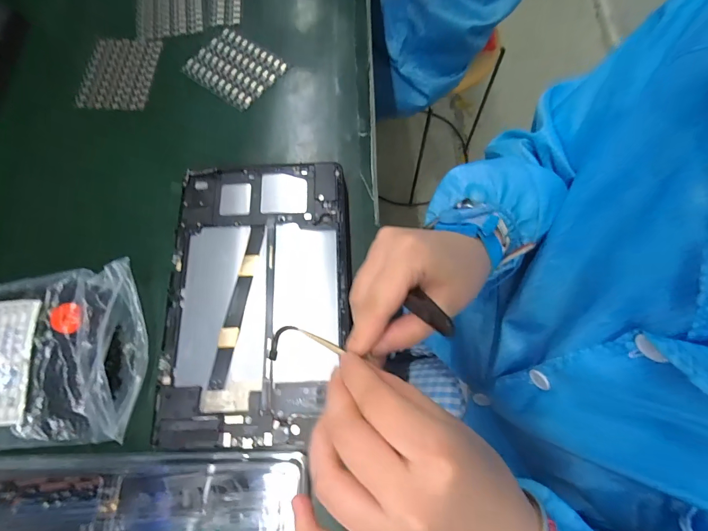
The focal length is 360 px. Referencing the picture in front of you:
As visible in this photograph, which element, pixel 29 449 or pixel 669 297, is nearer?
pixel 669 297

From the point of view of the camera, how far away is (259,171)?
345 millimetres

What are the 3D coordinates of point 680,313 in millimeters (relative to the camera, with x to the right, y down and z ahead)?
(189, 28, 209)

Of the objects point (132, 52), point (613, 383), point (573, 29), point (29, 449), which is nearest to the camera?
point (613, 383)

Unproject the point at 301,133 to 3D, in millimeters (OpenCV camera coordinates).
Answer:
(-57, -143, 390)

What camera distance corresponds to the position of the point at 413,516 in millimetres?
138

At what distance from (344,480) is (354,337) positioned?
0.07 metres

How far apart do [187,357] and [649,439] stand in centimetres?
32.2

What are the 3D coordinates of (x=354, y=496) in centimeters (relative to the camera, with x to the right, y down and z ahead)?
(0.0, 9.5, 14.8)

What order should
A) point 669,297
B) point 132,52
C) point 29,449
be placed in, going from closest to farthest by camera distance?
point 669,297 → point 29,449 → point 132,52

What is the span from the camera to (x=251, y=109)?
0.40 m

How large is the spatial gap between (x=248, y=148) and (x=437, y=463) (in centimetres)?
35.0

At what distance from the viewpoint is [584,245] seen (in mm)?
258

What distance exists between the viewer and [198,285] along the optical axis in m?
0.31

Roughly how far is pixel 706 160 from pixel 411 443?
0.687 feet

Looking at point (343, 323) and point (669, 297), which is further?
point (343, 323)

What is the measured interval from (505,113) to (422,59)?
3.203ft

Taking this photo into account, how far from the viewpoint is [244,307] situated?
30.3 centimetres

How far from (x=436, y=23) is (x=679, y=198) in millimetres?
531

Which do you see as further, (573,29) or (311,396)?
(573,29)

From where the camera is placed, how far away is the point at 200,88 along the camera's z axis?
0.40m

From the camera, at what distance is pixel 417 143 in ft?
3.68

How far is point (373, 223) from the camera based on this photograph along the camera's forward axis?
352 mm
